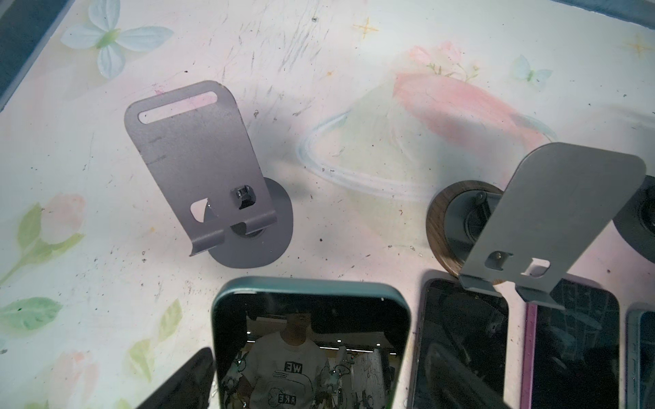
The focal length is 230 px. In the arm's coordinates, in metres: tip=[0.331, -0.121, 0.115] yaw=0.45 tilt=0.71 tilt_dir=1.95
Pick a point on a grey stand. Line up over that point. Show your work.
Grey stand: at (194, 147)
Where the gripper would land: (316, 357)
Offset right in the picture ≈ -0.069 m
Offset up in the picture ≈ 0.099 m
Picture right, in the arm's axes = (cos(yaw), sin(yaw)) = (cos(0.45), sin(0.45)) = (0.900, 0.435)
Picture up, in the arm's axes = (-sin(yaw), cos(yaw)) = (-0.435, 0.900)
Move = offset right · picture right + offset up · picture up = -0.069 · (0.900, 0.435) + 0.099 · (-0.435, 0.900) = (-0.105, 0.059) m
New position = tip + move = (0.331, -0.121) + (-0.105, 0.059) = (0.226, -0.062) m
Length of the move = √((-0.105)² + 0.059²) = 0.120 m
Lined up before the move (within 0.02 m)? 0.120 ≥ 0.02, so no
